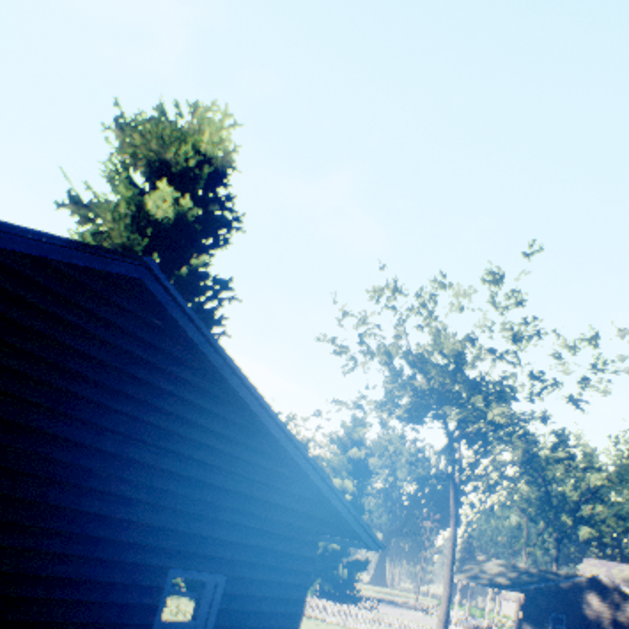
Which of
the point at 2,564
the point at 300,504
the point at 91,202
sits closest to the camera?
the point at 2,564

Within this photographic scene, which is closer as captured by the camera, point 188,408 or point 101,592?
point 101,592

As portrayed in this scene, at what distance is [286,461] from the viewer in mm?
8816

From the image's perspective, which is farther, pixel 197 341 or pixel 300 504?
pixel 300 504

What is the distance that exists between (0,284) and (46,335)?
62cm

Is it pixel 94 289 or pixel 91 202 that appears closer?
pixel 94 289

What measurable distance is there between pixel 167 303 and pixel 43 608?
3471 millimetres

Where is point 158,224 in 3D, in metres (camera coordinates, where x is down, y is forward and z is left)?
(-3.06, 22.27, 5.58)

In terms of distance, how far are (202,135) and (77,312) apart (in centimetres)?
2009

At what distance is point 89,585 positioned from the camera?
6179 mm

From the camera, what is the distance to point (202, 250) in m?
24.7

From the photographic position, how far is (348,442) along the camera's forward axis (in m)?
47.1

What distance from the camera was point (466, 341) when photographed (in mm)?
31491

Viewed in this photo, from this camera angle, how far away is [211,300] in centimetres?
2230

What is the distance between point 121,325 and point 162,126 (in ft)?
59.0

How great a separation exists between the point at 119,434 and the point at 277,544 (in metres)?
3.37

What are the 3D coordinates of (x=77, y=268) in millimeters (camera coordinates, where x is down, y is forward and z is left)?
(-419, 6514, 2493)

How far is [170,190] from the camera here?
21.9 metres

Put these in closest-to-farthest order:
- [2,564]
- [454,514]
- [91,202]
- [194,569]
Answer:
1. [2,564]
2. [194,569]
3. [91,202]
4. [454,514]

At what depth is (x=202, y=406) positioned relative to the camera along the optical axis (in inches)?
303

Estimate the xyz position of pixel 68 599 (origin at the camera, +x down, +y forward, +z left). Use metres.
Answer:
(3.08, 5.98, 2.64)

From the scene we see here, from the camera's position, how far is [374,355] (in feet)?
121

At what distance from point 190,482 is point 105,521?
48.8 inches
